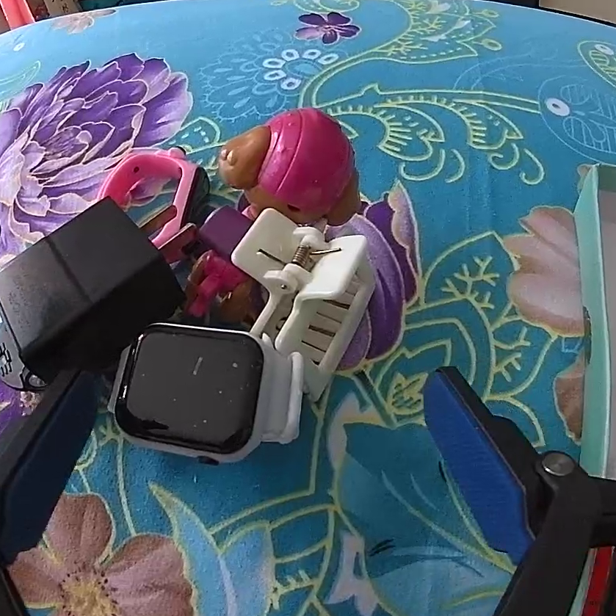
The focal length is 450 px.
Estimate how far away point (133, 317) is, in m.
0.13
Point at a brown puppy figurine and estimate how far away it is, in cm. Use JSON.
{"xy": [294, 166], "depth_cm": 13.0}
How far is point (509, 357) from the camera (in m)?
0.13
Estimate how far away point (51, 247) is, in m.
0.13
